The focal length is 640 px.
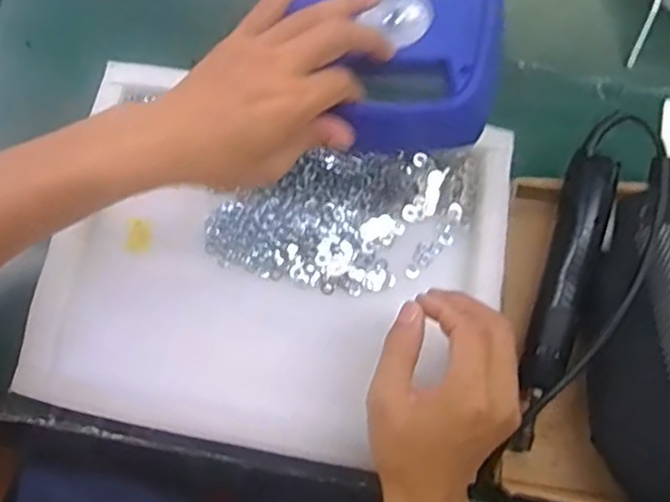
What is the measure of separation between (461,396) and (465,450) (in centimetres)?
3.7

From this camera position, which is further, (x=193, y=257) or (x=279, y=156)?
(x=193, y=257)

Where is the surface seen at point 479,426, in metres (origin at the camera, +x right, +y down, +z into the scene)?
(0.087, 0.108, 0.408)

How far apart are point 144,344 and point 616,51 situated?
0.52 metres

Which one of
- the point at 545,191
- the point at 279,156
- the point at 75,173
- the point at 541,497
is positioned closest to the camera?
the point at 75,173

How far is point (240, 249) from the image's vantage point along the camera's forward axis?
0.53m

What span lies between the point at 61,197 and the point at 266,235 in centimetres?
19.1

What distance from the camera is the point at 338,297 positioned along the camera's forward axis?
20.89 inches

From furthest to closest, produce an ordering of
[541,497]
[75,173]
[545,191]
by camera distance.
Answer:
[545,191], [541,497], [75,173]

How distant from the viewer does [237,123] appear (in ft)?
1.29

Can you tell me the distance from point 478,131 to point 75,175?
0.920ft

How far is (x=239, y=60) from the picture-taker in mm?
406

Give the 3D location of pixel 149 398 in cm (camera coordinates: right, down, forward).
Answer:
(-14.8, 11.7, 49.4)

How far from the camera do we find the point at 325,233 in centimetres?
54.0

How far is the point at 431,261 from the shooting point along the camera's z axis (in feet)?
1.80

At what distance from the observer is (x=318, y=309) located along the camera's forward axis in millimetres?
527

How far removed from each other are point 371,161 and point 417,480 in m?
0.26

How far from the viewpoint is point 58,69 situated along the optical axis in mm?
583

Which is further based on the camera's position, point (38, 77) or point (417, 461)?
point (38, 77)

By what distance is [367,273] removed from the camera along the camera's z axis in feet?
1.76

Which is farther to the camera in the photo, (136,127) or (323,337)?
(323,337)

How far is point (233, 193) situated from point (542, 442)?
322mm

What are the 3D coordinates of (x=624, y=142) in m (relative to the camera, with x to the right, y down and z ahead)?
(0.244, -0.093, 0.584)
